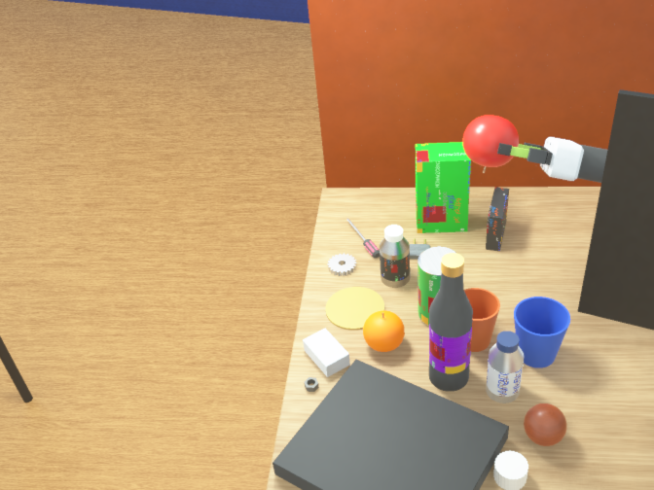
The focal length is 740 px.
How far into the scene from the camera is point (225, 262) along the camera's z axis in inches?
107.59

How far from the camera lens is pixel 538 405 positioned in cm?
98.8

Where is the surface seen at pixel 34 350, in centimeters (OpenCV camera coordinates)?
(-95.9, 34.7, 246.7)

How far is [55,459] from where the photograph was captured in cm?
212.6

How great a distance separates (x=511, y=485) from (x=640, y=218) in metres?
0.38

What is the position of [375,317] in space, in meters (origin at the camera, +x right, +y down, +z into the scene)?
(0.074, 0.111, 1.134)

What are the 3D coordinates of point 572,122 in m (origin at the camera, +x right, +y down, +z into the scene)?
(0.500, -0.248, 1.485)

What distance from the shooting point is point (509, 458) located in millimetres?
959

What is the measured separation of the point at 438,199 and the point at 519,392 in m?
0.40

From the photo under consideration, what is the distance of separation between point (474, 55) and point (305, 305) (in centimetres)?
59.1

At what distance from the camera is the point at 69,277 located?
2.74 metres

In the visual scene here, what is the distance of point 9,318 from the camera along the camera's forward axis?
2.60 meters

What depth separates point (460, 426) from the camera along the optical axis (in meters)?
1.00

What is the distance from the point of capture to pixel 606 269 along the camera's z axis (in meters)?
0.92

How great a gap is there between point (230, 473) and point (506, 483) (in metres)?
1.24

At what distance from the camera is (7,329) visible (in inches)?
100.67
